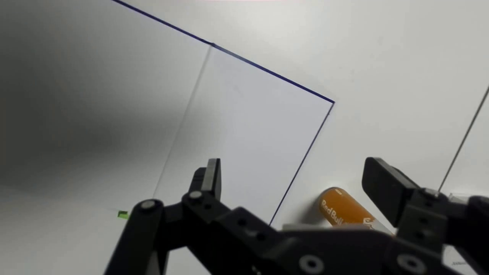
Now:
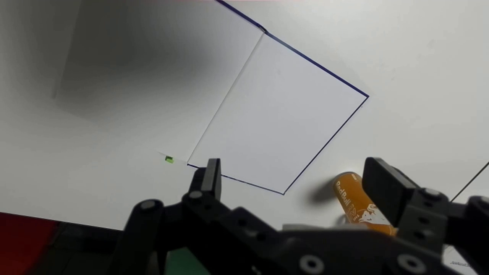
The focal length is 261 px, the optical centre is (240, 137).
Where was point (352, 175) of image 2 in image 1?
[336, 190]
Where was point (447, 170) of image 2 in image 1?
[425, 165]
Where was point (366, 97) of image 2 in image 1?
[332, 103]
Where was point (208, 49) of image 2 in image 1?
[148, 72]
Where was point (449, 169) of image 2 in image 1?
[427, 163]
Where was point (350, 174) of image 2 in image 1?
[334, 189]
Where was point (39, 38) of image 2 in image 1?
out of view
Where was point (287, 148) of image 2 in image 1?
[261, 173]
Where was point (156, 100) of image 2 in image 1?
[93, 143]
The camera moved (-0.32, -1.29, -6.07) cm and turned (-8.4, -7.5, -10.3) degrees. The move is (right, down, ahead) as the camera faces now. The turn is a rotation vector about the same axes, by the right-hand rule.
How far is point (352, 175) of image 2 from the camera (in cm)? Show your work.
In image 1: (336, 190)
Lens distortion: small
Corrected for the turn = (336, 190) rotated by (8.4, 7.5, 10.3) degrees = (366, 173)
Parallax in x = 366 - 352 = 14 px
Pixels from centre = 366 - 240 = 126 px
Depth = (focal length · move right - pixels from centre · move ahead) / parallax = (261 · (-0.32) - 126 · (-6.07)) / 14 = (-83.52 - (-764.82)) / 14 = 681.3 / 14 = 48.7 cm
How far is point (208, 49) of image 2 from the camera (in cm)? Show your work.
In image 1: (148, 72)
Lens distortion: small
Corrected for the turn = (148, 72) rotated by (8.4, 7.5, 10.3) degrees = (198, 20)
Parallax in y = 20 - 49 = -29 px
Pixels from centre = 20 - 137 = -117 px
Depth = (focal length · move down - pixels from centre · move ahead) / parallax = (261 · (-1.29) - (-117) · (-6.07)) / (-29) = (-336.69 - 710.19) / (-29) = -1046.88 / (-29) = 36.1 cm
